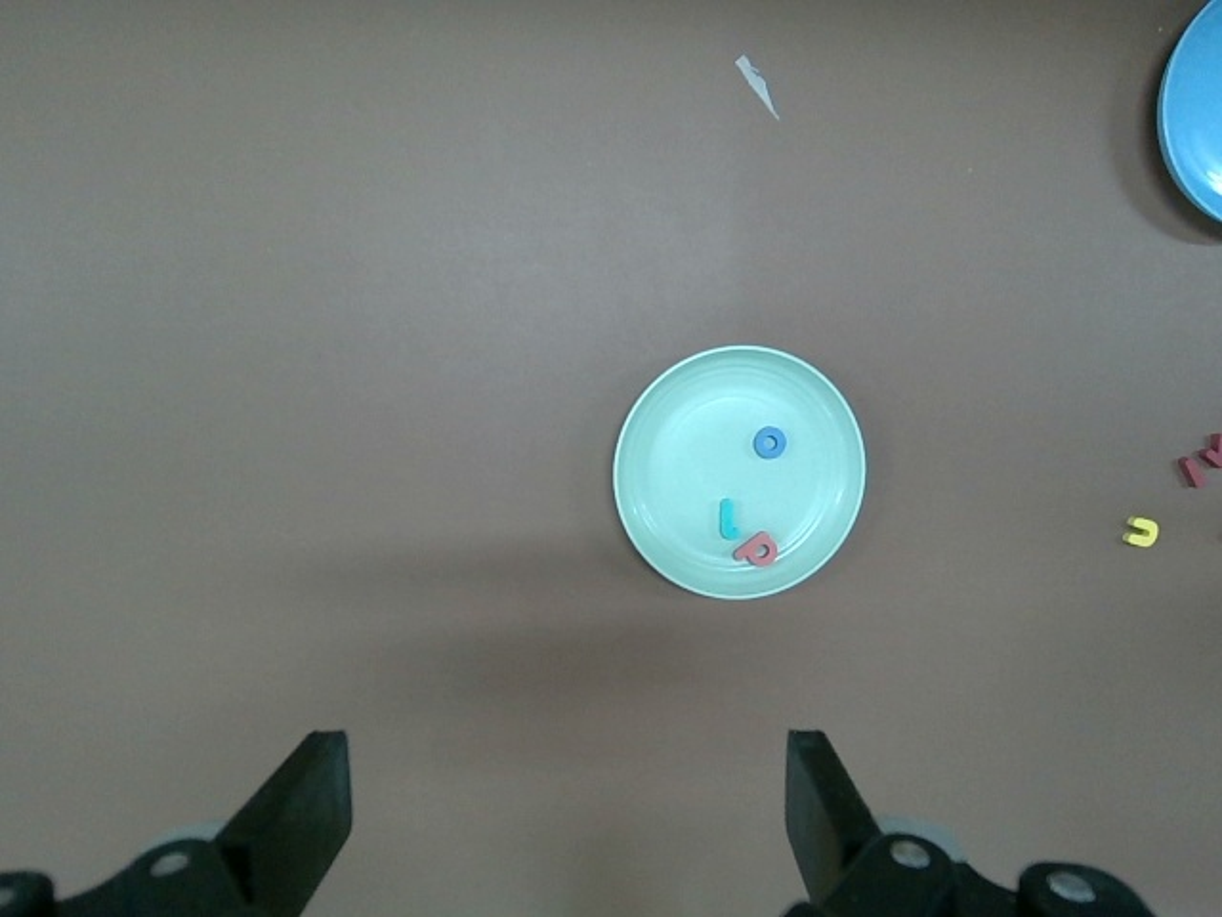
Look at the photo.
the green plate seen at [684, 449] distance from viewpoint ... 58.5 centimeters
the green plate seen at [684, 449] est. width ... 19.6 centimeters
